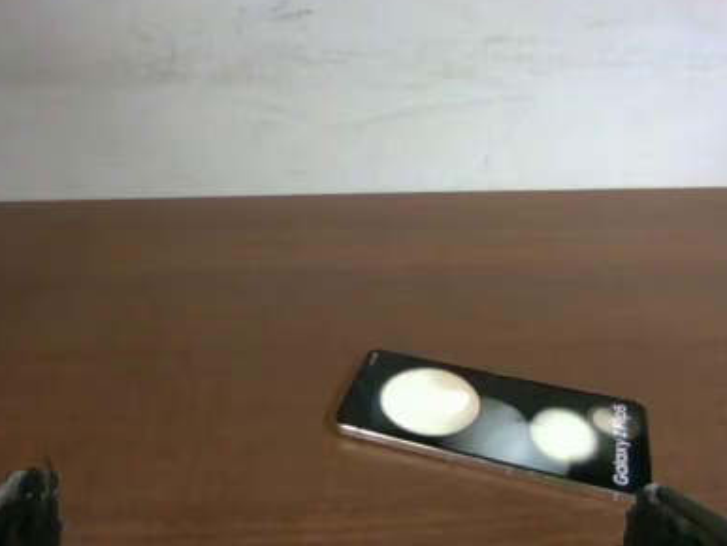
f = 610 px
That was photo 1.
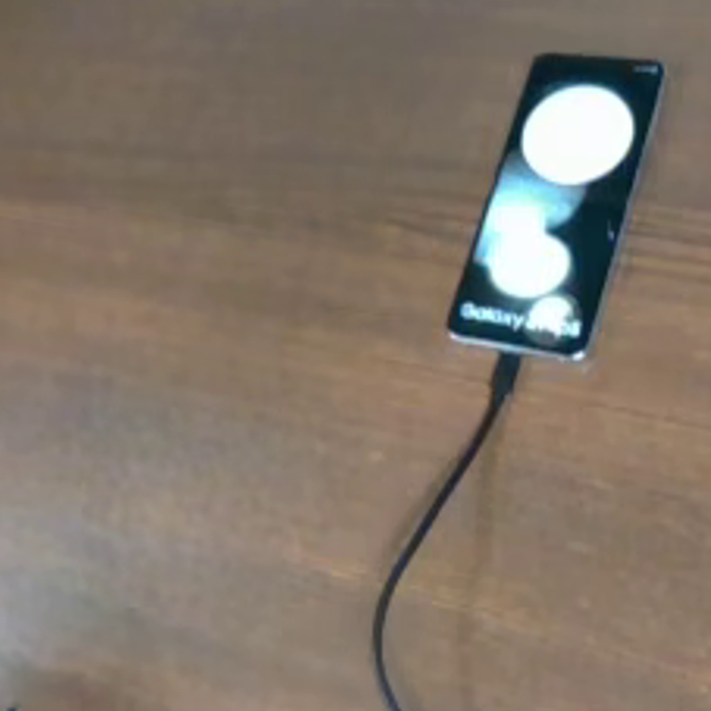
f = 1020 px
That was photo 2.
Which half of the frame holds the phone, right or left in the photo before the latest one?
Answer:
right
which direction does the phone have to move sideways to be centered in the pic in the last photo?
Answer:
left
